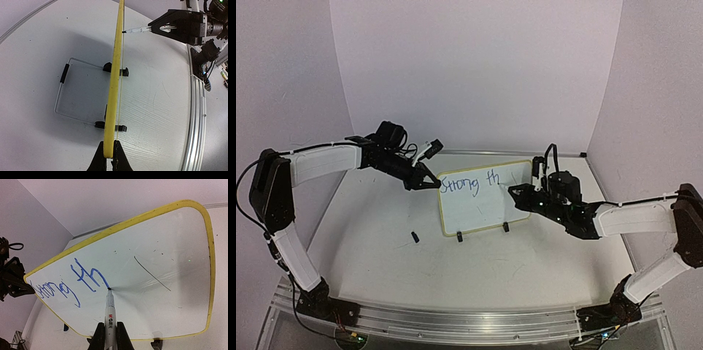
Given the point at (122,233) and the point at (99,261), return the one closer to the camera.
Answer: point at (122,233)
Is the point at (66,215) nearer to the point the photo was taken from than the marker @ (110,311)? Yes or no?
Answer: No
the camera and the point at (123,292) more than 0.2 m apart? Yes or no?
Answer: No
